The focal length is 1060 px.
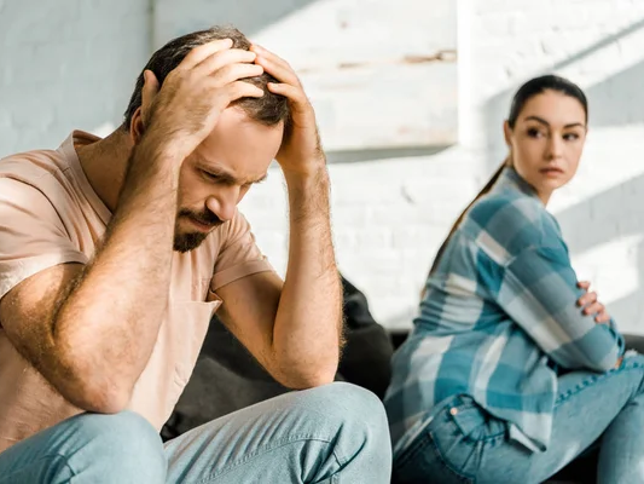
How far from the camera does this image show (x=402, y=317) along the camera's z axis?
3482mm

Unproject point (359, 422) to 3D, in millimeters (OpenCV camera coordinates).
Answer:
(52, 251, 1468)

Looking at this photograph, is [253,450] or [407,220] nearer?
[253,450]

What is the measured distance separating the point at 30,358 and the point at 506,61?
2441 millimetres

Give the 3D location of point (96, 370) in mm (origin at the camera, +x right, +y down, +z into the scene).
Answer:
(-275, 157, 1285)

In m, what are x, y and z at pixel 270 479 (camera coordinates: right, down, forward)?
(-0.07, 0.33, 1.46)

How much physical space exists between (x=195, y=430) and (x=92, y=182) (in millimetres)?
405

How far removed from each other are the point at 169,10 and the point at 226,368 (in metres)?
1.55

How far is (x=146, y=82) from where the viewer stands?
1571 mm

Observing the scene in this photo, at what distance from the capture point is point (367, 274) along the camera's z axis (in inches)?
138

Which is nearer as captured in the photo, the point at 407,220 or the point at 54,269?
the point at 54,269

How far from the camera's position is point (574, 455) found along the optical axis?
238 centimetres

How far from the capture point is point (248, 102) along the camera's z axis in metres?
1.53

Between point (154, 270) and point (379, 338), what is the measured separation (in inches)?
59.6

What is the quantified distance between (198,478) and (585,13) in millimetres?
2386

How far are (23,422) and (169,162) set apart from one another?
41 cm

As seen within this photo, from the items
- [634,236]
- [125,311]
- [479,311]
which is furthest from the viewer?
[634,236]

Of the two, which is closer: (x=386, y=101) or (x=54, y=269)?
(x=54, y=269)

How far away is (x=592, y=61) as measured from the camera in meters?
3.37

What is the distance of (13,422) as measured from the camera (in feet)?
4.71

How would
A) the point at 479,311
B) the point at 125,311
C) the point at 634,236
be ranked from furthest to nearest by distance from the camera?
the point at 634,236
the point at 479,311
the point at 125,311

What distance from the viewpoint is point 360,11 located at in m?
3.47

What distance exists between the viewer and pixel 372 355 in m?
2.78
